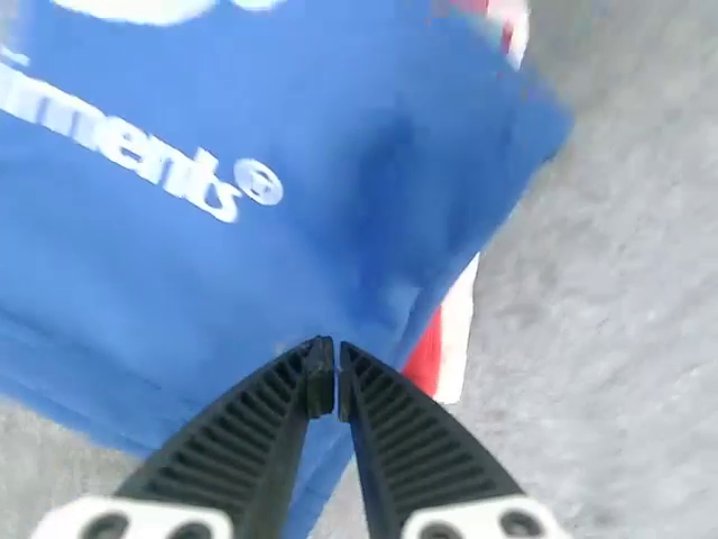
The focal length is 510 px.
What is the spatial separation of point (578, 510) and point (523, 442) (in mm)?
55

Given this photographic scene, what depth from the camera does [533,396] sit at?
254mm

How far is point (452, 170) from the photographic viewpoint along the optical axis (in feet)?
0.673

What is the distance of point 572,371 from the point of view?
253mm

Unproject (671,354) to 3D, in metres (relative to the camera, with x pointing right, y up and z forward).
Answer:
(0.159, -0.045, 0.256)

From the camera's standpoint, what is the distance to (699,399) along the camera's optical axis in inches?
10.38

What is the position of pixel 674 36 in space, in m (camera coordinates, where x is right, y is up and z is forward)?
(0.136, 0.097, 0.216)

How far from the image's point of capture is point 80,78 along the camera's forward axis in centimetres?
18.4

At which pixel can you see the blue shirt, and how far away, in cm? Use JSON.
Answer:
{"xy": [224, 202], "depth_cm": 20.2}

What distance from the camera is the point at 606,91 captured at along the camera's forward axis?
0.219 m

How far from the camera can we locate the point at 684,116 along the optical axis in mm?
225

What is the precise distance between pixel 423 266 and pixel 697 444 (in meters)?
0.190

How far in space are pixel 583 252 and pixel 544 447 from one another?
0.103 m

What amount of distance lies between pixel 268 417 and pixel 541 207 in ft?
0.568

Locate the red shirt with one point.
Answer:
[432, 348]

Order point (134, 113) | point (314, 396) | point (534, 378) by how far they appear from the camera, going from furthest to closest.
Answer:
1. point (534, 378)
2. point (134, 113)
3. point (314, 396)

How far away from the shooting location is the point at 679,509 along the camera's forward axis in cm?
28.0

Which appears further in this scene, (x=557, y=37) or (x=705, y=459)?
(x=705, y=459)

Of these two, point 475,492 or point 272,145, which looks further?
point 272,145
